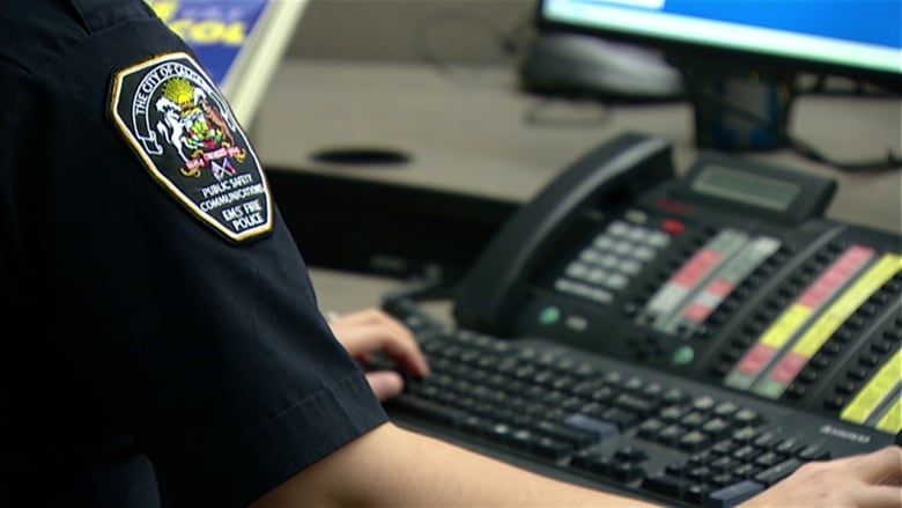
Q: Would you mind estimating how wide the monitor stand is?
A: ~0.09 metres.
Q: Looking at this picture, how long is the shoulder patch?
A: ~0.11 metres.
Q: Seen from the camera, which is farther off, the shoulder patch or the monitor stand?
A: The monitor stand.
